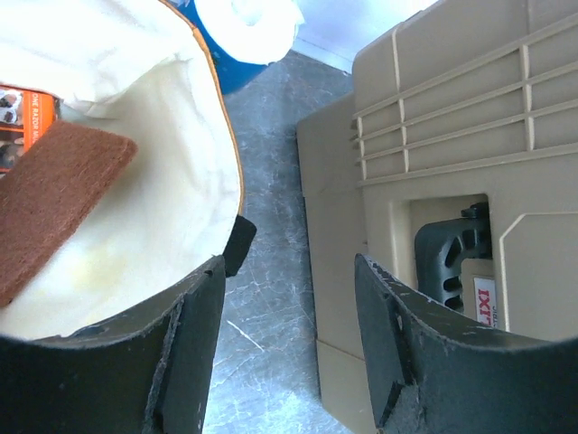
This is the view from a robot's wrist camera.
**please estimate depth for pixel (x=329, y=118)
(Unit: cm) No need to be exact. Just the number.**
41

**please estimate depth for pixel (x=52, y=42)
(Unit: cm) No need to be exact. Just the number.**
23

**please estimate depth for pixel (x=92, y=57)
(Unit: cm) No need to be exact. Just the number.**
23

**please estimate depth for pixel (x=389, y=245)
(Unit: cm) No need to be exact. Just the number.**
27

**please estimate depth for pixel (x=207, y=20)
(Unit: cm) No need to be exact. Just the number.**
32

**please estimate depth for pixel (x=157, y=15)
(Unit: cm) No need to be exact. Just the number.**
18

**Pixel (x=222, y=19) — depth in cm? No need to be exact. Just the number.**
32

